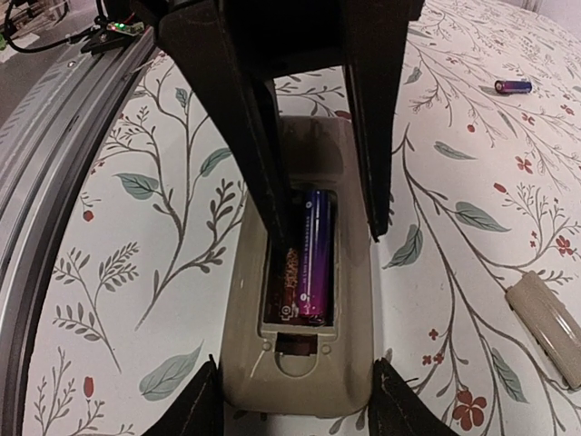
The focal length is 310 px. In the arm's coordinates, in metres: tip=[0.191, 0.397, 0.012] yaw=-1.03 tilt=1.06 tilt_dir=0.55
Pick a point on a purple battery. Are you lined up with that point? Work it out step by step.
Purple battery: at (313, 276)
Spot straight below the gripper: (295, 374)
Offset right in the picture ≈ 0.007 m
Offset up in the picture ≈ 0.029 m
Picture right, in the arm's axes = (cos(yaw), sin(yaw)) = (cos(-1.03), sin(-1.03)) = (0.515, -0.857)
Picture up, in the arm's axes = (-sin(yaw), cos(yaw)) = (0.857, 0.515)
Move = offset right · picture right + offset up · picture up = 0.007 · (0.515, -0.857) + 0.029 · (0.857, 0.515) = (0.028, 0.009) m
Goal = tip + move = (0.191, 0.397) + (0.028, 0.009) = (0.219, 0.406) m
Length of the move = √(0.028² + 0.009²) = 0.029 m
Lined up (within 0.02 m)? 0.029 ≥ 0.02, so no
